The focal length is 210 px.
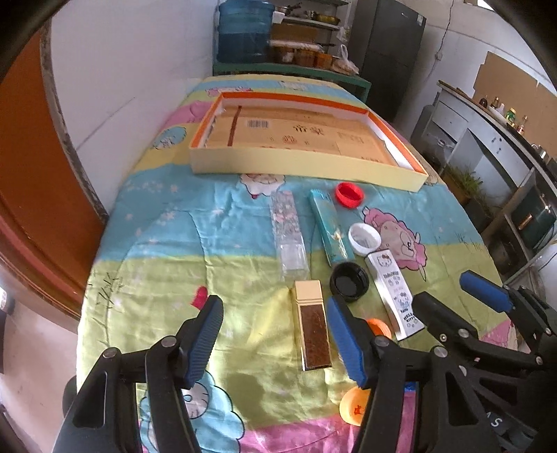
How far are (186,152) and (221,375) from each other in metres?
0.249

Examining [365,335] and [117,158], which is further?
[117,158]

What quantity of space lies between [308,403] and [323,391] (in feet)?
0.042

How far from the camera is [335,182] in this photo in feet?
0.745

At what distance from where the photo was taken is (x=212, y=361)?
0.383 feet

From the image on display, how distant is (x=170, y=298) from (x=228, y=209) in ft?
0.307

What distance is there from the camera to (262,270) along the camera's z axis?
160 millimetres

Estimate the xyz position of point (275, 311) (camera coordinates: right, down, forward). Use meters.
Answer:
(0.000, 0.047, 0.142)

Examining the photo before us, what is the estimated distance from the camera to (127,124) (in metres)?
0.194

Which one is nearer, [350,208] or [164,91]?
[350,208]

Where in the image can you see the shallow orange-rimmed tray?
(306,167)

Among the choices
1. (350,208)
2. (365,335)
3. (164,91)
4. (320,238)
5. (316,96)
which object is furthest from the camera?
(316,96)

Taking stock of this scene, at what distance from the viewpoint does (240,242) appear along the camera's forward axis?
0.171m

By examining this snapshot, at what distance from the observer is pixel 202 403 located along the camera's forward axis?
99 mm

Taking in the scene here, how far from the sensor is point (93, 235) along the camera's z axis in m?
0.159

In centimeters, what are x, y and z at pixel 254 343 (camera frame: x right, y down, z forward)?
(-1.4, 6.5, 12.8)

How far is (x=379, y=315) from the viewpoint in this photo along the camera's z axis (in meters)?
0.146

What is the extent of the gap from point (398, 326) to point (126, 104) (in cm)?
37.6
